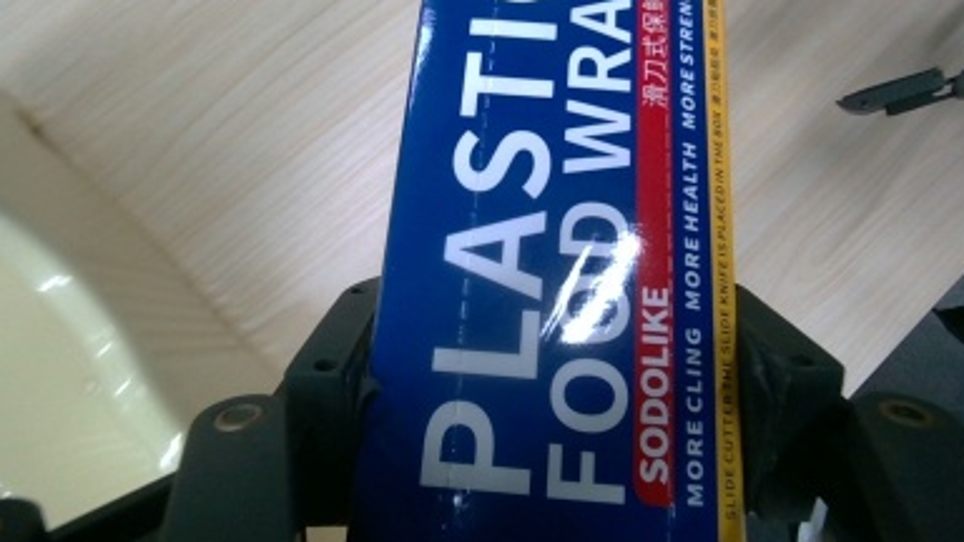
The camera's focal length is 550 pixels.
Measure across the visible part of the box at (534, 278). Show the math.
True size ≈ 5.4 cm
Endpoints: (382, 278), (731, 278)
Size in pixels = 731 - 382 = 349 px
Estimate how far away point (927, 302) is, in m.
0.332
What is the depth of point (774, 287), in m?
0.321
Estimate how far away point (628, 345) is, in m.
0.082
